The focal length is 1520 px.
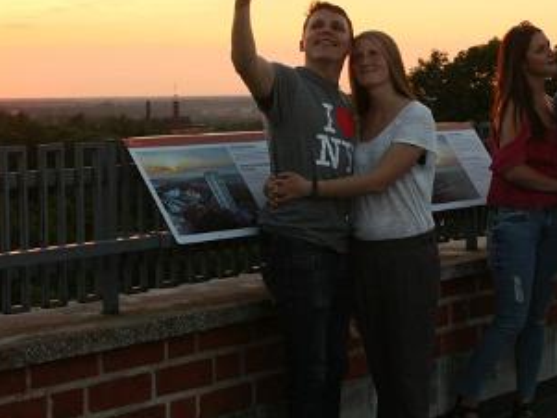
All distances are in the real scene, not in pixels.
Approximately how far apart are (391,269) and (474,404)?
162 cm

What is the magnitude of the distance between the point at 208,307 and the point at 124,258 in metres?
0.38

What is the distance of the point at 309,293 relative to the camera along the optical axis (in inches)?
220

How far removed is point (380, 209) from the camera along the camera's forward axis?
571 cm

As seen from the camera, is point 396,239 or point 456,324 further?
point 456,324

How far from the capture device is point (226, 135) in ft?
20.4

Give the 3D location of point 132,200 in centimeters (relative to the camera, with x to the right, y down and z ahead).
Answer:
(-56, -3, 586)

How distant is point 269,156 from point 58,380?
1.24 meters

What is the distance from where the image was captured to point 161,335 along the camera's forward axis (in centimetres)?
568

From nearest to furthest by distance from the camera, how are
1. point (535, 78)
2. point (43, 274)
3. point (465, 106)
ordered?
1. point (43, 274)
2. point (535, 78)
3. point (465, 106)

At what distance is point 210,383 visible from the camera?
5.93 m

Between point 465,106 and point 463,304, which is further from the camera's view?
point 465,106

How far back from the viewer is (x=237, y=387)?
606 cm

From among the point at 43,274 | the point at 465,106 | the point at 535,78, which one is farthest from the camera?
the point at 465,106

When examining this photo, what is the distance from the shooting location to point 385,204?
5705 millimetres

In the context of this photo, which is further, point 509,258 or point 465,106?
point 465,106

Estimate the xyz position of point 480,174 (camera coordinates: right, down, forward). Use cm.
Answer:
(103, -17, 769)

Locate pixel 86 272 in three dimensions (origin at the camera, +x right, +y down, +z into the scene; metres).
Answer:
(-0.72, 0.24, 5.74)

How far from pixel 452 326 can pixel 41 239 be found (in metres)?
2.64

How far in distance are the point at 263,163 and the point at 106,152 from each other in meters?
0.81

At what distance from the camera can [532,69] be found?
6.73m

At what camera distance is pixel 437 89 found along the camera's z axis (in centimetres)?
2678

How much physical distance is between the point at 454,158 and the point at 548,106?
0.79 metres
